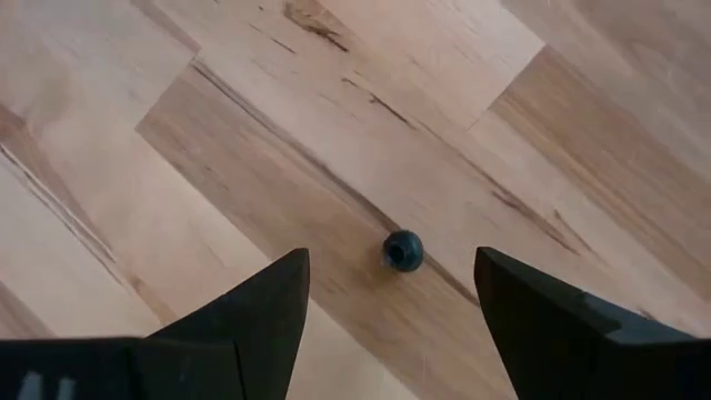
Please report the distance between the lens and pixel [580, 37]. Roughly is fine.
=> Depth: 13 cm.
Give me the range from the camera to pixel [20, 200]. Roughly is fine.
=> 15 cm or so.
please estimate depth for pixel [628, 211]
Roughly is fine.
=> Its depth is about 13 cm.
